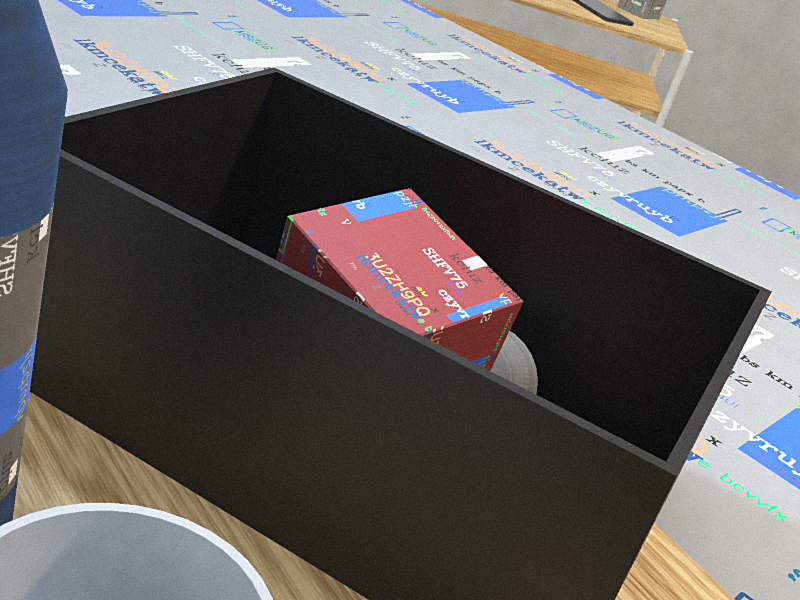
Straight-line distance, the surface at (x=650, y=233) to the surface at (x=718, y=251)?
A: 6.2 cm
B: 13.0 cm
Answer: A
Tell me the distance from the viewpoint to the surface at (x=535, y=582).
A: 9.9 cm
B: 4.9 cm
C: 39.1 cm
D: 19.6 cm
Answer: C
Which is further off, the surface at (x=650, y=233) or the surface at (x=796, y=411)?
A: the surface at (x=796, y=411)
B: the surface at (x=650, y=233)
Answer: B
distance the surface at (x=0, y=488) and the surface at (x=535, y=582)
A: 5.7 cm
B: 19.4 cm
C: 10.5 cm
Answer: B
Has the surface at (x=0, y=488) got more than 87 cm of space between it and the camera?
A: Yes
B: No
Answer: B
